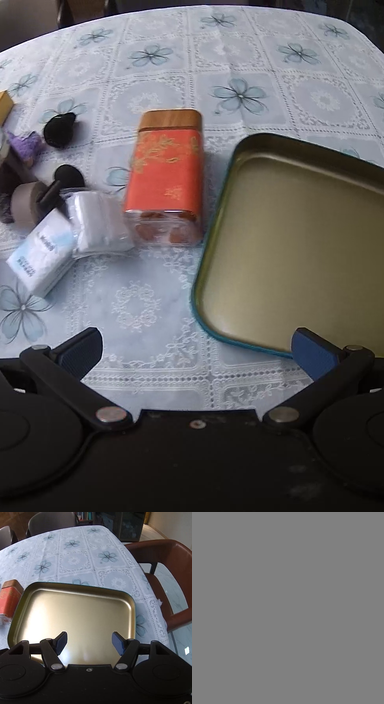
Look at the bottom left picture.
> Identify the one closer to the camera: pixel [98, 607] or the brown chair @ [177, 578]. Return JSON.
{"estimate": "pixel [98, 607]"}
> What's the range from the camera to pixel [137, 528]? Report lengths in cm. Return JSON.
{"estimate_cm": 151}
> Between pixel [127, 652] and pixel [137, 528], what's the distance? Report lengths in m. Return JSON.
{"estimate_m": 2.18}
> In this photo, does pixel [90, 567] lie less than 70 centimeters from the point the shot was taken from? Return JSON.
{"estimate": true}
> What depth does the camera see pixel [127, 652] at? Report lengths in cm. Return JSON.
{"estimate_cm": 7}
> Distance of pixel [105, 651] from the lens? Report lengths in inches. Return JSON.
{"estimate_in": 9}
